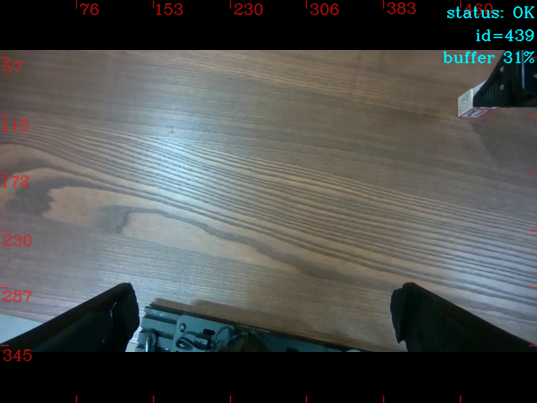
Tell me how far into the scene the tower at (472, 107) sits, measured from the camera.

around 37.1 centimetres

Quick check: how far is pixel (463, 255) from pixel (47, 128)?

around 65.1 centimetres

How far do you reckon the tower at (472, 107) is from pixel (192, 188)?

around 40.9 centimetres

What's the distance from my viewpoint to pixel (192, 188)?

around 40.3 centimetres

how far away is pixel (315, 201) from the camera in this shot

around 39.7 centimetres

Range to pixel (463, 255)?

around 38.3 centimetres

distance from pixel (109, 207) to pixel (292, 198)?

around 27.1 centimetres

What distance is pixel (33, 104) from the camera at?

around 42.3 centimetres

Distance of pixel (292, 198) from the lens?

around 39.8 centimetres

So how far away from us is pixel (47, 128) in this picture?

around 41.9 centimetres

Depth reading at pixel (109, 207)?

around 40.2 centimetres

